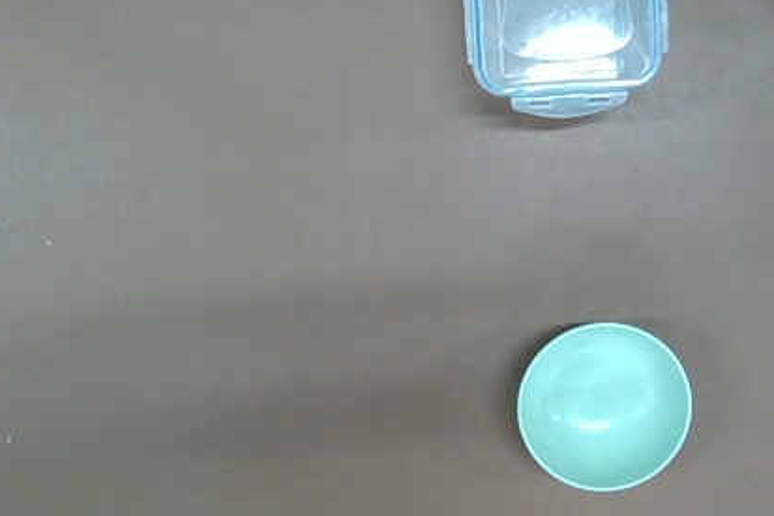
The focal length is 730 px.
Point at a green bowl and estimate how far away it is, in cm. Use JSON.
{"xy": [604, 394], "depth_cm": 61.4}
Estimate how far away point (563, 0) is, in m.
0.522
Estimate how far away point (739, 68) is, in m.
0.573
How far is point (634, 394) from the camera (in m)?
0.612
